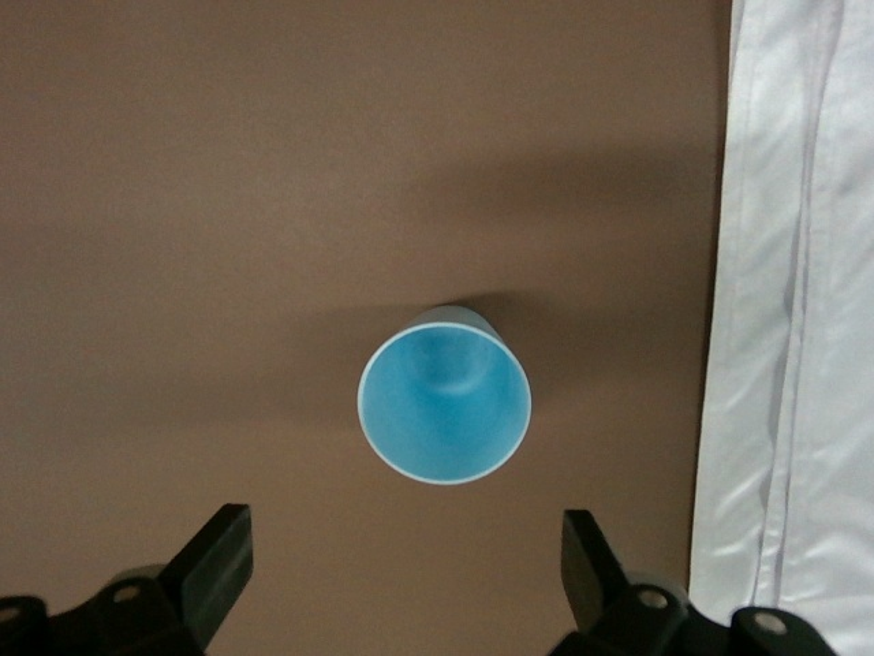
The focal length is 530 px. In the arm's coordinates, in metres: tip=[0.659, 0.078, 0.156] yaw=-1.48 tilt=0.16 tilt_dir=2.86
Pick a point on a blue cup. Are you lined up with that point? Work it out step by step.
Blue cup: at (444, 392)
Going straight down, the gripper lands at: (438, 375)
Gap right in the image ~ 0.003 m
Gap up in the image ~ -0.010 m
Image right, in the arm's axes = (cos(yaw), sin(yaw)) = (cos(-1.48), sin(-1.48)) = (0.091, -0.996)
Image up, in the arm's axes = (-sin(yaw), cos(yaw)) = (0.996, 0.091)
Move = gap right * image right + gap up * image up = 0.003 * (0.091, -0.996) + (-0.010) * (0.996, 0.091) = (-0.010, -0.004) m
Target = tip + move = (0.659, 0.078) + (-0.010, -0.004) = (0.649, 0.074) m
Distance to move = sqrt((-0.010)**2 + (-0.004)**2) = 0.011 m
Lined up (within 0.02 m)? 0.011 < 0.02, so yes
